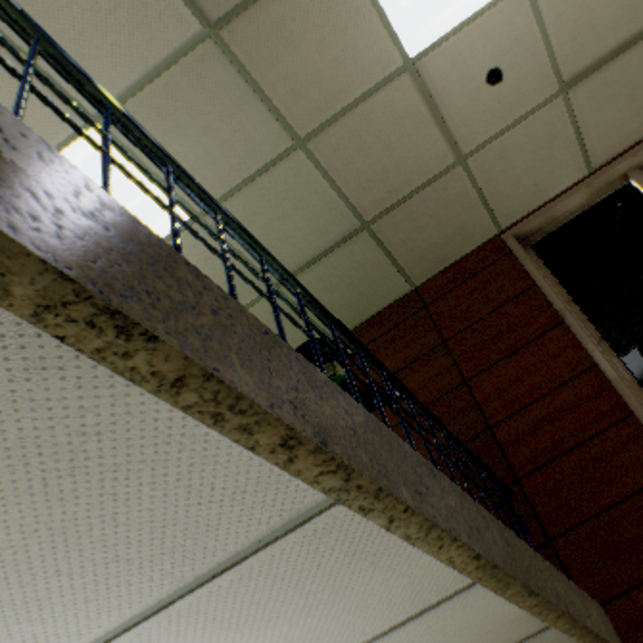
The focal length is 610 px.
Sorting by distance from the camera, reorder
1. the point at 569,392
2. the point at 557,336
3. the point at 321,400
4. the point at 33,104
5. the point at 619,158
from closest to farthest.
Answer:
the point at 321,400 < the point at 33,104 < the point at 569,392 < the point at 557,336 < the point at 619,158

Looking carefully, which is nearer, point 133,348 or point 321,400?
point 133,348

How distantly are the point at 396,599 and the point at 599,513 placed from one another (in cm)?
244

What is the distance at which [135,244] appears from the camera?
44.0 inches

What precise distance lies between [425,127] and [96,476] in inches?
167

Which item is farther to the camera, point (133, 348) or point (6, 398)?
point (6, 398)

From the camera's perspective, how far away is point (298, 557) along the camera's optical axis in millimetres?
1786

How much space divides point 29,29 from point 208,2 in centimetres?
252

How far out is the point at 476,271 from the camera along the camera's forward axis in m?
5.73

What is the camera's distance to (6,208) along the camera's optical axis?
0.86 metres

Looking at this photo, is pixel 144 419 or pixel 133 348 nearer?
pixel 133 348

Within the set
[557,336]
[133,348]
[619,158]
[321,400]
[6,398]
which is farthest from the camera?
[619,158]

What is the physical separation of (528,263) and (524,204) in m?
0.64

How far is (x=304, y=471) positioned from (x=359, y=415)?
0.35 meters

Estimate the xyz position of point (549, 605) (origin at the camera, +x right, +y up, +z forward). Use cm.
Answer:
(95, -117, 243)

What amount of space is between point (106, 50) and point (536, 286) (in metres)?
3.72

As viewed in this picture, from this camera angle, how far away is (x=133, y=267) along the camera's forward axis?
106cm

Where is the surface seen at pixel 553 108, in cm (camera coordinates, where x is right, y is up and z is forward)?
(198, 180, 501)

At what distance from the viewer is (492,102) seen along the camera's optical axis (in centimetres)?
486

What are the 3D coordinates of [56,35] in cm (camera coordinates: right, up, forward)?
(-158, 174, 397)

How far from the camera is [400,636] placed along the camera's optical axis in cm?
245

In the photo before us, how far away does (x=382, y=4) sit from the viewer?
13.8 feet

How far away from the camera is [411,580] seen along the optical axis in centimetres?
211
